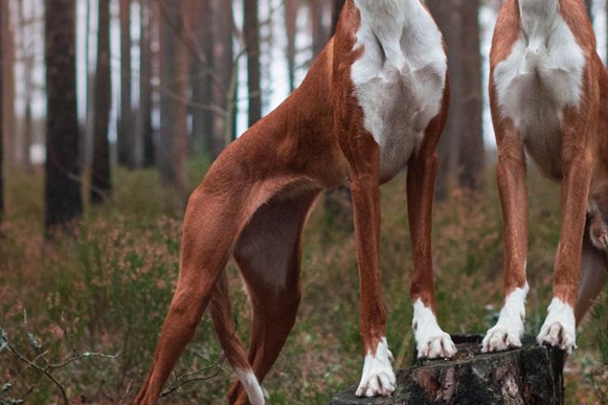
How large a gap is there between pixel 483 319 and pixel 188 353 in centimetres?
179

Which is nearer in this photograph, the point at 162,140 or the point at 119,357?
the point at 119,357

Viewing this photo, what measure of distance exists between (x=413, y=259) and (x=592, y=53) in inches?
43.1

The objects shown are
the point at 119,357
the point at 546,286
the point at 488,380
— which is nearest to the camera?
the point at 488,380

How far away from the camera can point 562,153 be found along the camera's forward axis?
4593mm

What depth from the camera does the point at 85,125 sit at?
32.4 m

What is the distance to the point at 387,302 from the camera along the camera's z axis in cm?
736

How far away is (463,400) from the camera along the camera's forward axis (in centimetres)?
444

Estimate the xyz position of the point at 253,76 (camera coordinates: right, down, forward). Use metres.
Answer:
(-0.82, -2.05, 18.83)

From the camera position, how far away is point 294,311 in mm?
5001

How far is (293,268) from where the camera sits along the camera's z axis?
4914 mm

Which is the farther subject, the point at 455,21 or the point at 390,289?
the point at 455,21

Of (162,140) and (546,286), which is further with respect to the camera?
(162,140)

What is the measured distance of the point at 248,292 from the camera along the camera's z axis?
4.98m

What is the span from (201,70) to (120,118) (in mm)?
4706

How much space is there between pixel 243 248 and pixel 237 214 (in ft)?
0.69

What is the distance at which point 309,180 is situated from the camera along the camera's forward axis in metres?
4.66

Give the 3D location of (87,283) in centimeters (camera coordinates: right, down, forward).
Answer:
(-133, 49, 717)

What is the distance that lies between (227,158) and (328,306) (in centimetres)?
407

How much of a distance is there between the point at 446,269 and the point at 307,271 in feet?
3.44

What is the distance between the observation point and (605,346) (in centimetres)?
464

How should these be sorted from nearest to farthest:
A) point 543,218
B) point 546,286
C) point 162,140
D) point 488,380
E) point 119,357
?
point 488,380, point 119,357, point 546,286, point 543,218, point 162,140

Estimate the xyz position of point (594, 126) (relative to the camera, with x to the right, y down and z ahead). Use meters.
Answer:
(1.16, -0.30, 4.61)
